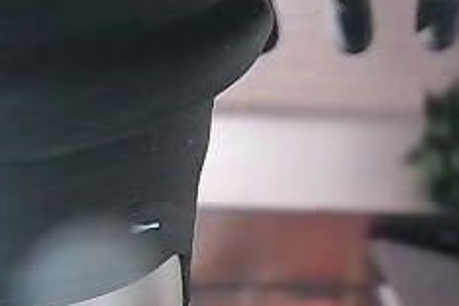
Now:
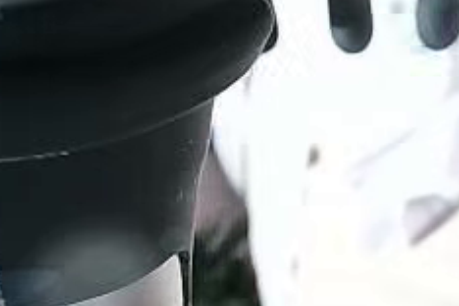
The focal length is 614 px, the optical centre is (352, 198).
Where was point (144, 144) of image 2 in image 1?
on the gripper
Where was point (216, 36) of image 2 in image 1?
on the gripper
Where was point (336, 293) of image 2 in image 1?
out of view
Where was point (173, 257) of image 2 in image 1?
on the gripper
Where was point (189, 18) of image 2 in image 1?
on the gripper
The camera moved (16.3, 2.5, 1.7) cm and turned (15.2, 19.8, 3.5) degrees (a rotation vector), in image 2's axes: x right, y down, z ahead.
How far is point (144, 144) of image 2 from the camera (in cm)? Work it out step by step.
In image 1: it moves with the camera, so can't triangulate
Depth by eye ≈ 6.6 cm
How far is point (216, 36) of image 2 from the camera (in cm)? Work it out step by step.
In image 1: it moves with the camera, so can't triangulate
Depth by eye ≈ 6.8 cm
